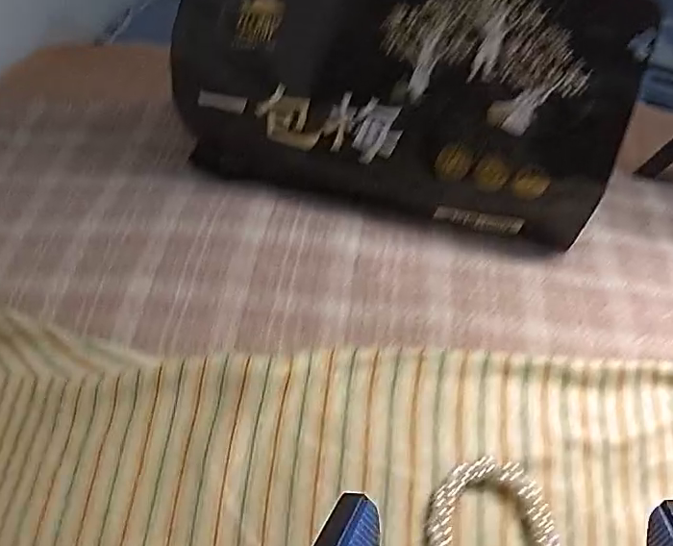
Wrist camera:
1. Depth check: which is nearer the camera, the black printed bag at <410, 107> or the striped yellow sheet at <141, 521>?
The striped yellow sheet.
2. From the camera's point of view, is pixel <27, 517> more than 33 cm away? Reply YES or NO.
NO.
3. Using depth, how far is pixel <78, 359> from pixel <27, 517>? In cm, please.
7.3 cm.
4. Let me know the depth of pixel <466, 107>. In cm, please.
27.5 cm.
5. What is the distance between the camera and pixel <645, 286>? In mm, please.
297 mm.
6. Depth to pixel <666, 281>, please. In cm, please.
30.2 cm.
